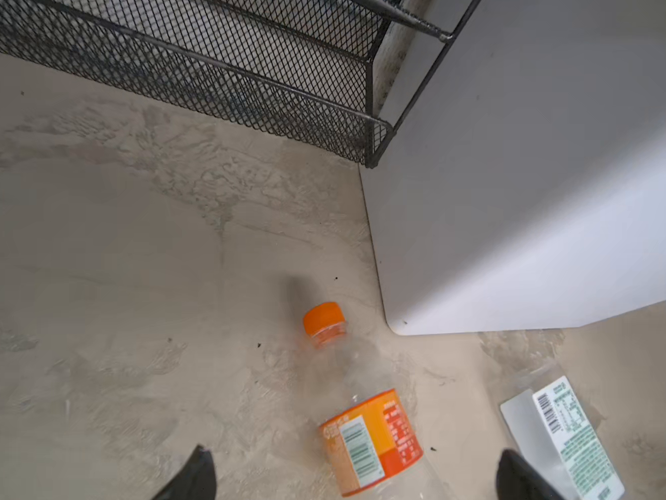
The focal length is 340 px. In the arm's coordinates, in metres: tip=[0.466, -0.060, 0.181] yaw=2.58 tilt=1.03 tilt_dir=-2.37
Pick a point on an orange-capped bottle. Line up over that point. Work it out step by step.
Orange-capped bottle: at (378, 428)
Where the gripper would land: (262, 474)
Error right in the image ≈ 0.056 m
Error up in the image ≈ 0.022 m
Image right, in the arm's axes = (cos(yaw), sin(yaw)) = (cos(2.58), sin(2.58)) = (-0.846, 0.533)
Image up, in the arm's axes = (-sin(yaw), cos(yaw)) = (-0.533, -0.846)
Move = error right × image right + error up × image up = 0.056 × (-0.846, 0.533) + 0.022 × (-0.533, -0.846) = (-0.059, 0.011) m
Goal = tip + move = (0.466, -0.060) + (-0.059, 0.011) = (0.407, -0.049) m
Distance to move = √((-0.059)² + 0.011²) = 0.060 m
Lined up before moving (within 0.02 m)? 0.060 ≥ 0.02, so no
